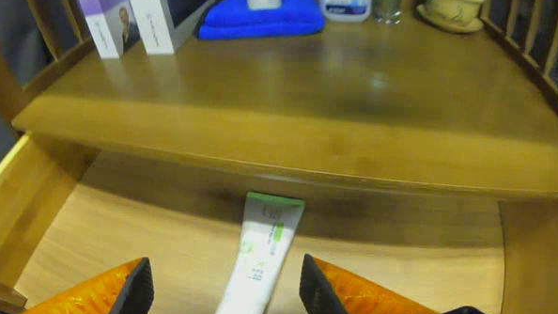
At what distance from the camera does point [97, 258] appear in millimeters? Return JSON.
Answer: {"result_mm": 251}
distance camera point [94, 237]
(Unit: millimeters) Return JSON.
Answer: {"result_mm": 266}
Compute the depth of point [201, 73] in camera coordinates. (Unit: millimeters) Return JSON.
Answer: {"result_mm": 253}
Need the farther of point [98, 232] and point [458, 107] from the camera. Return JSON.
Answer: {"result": "point [98, 232]"}
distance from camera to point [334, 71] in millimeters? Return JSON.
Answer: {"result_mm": 247}
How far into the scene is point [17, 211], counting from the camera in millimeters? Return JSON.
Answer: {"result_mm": 218}
